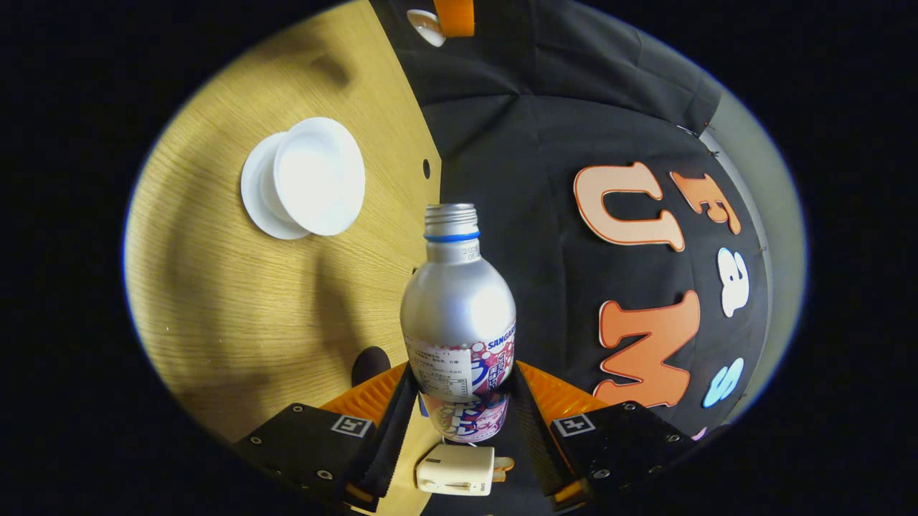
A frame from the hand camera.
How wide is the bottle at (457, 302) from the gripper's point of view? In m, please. 0.053 metres
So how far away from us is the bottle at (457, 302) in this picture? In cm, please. 9.5 centimetres
